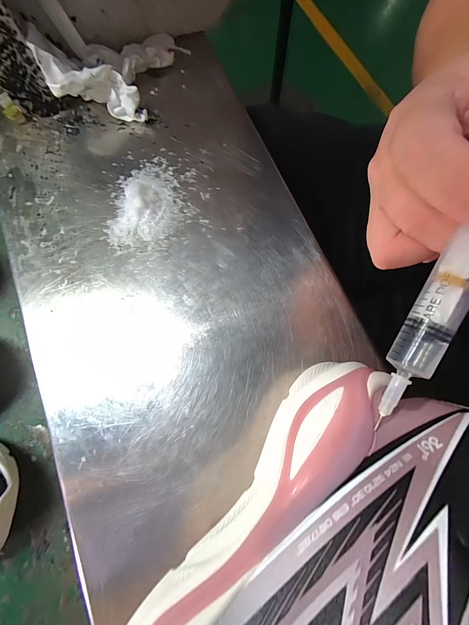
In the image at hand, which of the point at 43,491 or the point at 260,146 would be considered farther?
the point at 260,146

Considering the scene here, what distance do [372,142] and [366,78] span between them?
136.6 centimetres

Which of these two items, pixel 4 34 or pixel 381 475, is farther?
pixel 4 34

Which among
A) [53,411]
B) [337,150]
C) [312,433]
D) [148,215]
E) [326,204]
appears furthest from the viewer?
[326,204]

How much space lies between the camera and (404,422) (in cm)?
11.5

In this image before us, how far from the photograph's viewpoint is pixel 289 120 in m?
0.318

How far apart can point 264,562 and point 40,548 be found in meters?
0.202

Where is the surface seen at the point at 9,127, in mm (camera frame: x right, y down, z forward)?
(-209, -172, 257)

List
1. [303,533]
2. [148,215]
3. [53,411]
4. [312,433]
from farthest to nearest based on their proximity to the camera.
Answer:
[148,215], [53,411], [312,433], [303,533]

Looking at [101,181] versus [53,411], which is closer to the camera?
[53,411]

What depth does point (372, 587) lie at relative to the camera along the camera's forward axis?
84mm

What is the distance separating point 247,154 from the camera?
0.811 feet

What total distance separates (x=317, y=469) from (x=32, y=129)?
35.2cm

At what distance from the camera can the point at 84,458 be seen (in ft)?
0.613

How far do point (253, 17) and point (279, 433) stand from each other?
143.4cm

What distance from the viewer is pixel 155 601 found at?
97 millimetres

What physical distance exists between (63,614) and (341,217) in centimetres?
45.6

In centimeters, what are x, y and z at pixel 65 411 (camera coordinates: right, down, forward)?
(-11.8, 6.9, 19.4)

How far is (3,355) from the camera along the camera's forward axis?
0.237 metres

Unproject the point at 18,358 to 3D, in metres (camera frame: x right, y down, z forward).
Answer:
(-0.185, 0.039, 0.235)

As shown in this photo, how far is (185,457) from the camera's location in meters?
0.184

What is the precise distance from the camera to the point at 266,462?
0.127 m

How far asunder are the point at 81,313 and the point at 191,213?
0.388 ft
